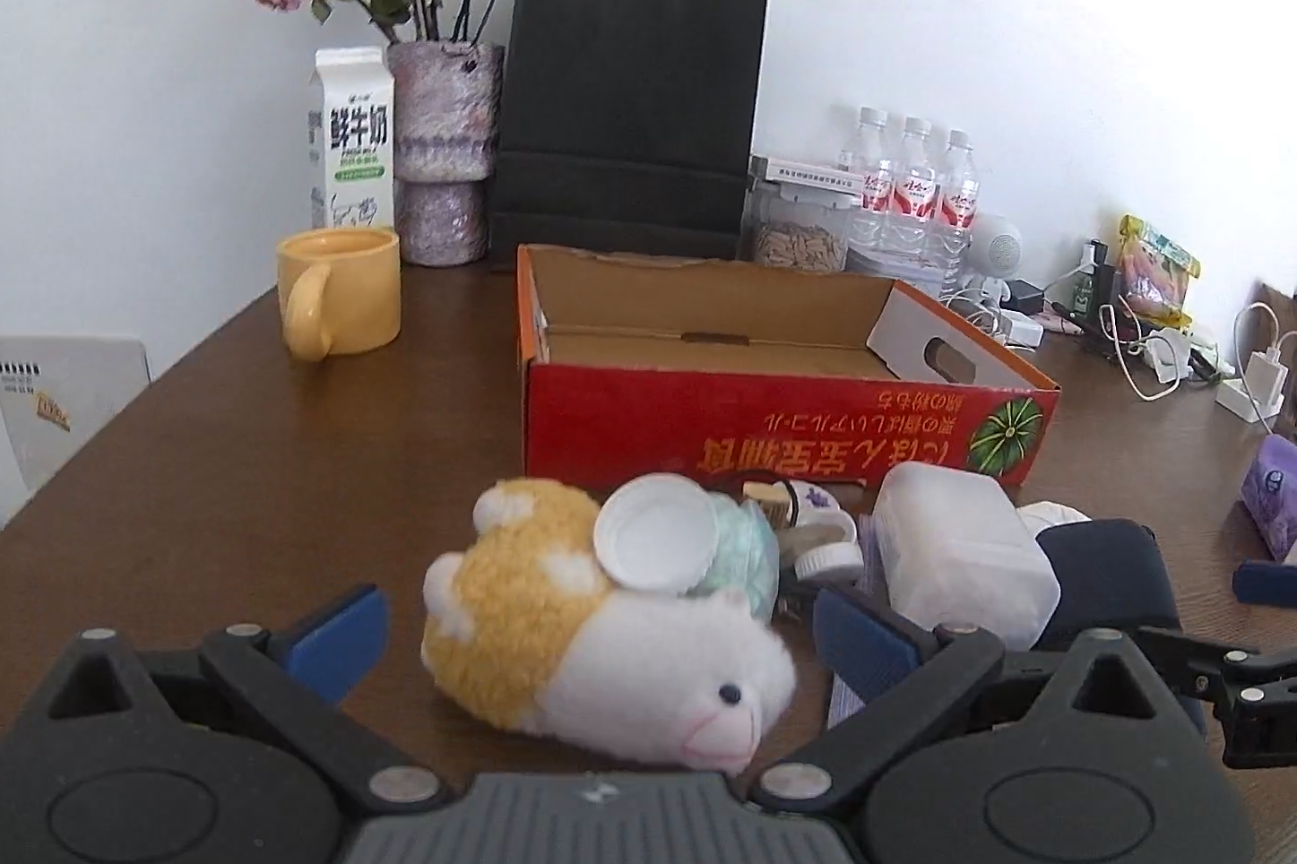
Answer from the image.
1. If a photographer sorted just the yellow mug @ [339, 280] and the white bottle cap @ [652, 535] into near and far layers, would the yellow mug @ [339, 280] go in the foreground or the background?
the background
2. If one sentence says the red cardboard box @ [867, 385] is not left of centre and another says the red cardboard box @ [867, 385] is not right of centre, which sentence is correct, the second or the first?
the first
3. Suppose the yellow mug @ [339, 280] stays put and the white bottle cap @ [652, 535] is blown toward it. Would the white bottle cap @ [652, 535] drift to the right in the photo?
no
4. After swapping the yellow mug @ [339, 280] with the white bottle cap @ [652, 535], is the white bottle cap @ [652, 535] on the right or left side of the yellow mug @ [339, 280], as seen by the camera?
left
